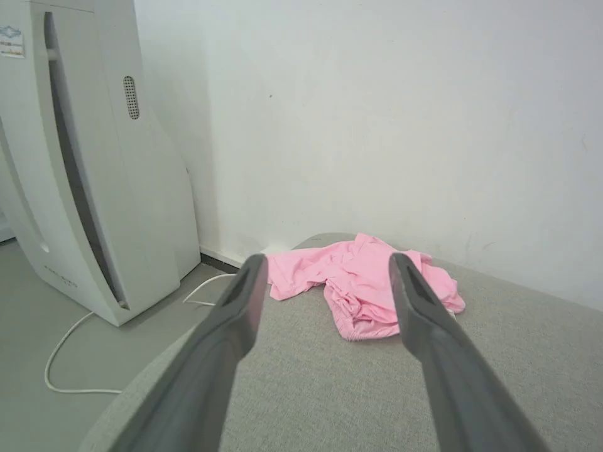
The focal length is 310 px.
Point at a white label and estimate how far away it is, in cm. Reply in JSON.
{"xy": [10, 36], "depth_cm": 49.5}
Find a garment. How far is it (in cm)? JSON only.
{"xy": [348, 264], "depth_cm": 44.1}
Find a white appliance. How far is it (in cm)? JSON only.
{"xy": [86, 167], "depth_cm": 60.7}
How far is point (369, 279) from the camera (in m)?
0.410
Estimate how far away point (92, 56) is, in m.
0.557
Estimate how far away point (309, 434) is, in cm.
26.3
